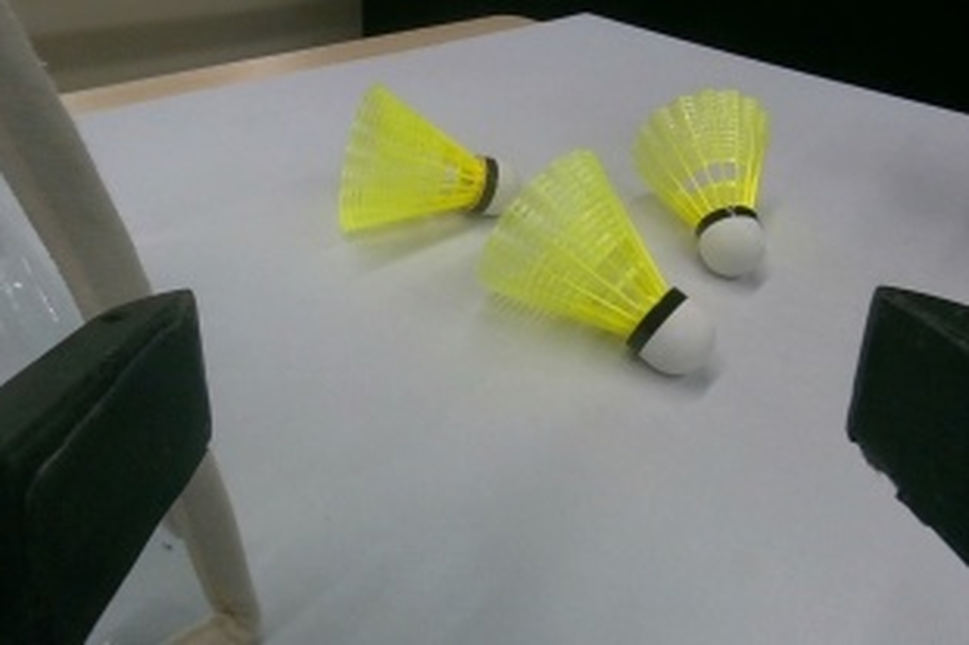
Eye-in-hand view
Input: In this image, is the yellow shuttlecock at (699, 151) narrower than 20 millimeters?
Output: no
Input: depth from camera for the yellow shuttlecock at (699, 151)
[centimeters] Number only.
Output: 30.0
